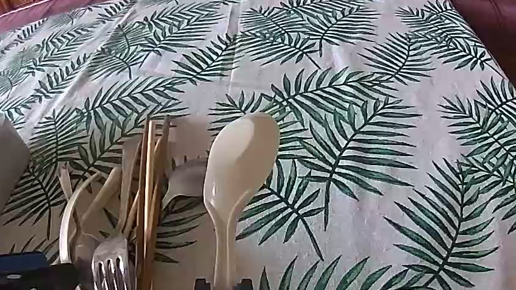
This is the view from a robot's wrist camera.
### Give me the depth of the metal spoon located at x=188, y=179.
275 millimeters

